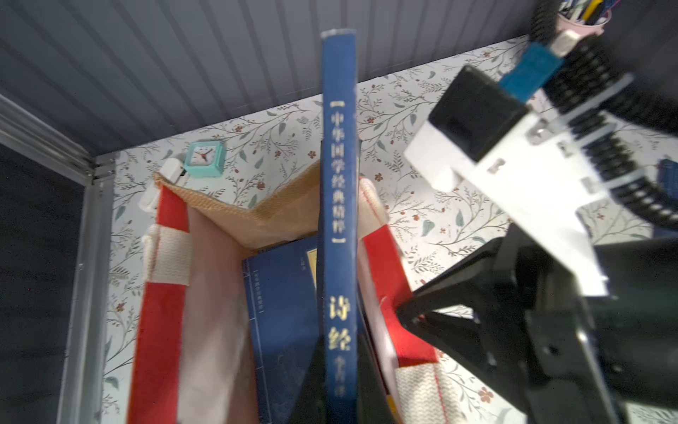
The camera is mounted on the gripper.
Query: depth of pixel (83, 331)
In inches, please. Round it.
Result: 15 in
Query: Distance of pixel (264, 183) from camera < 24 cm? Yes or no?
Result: no
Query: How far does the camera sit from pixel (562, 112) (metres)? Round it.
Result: 0.09 m
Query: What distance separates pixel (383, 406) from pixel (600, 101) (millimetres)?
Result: 111 mm
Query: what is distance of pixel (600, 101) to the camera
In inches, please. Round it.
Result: 3 in
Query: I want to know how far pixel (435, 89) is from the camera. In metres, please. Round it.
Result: 0.54 m
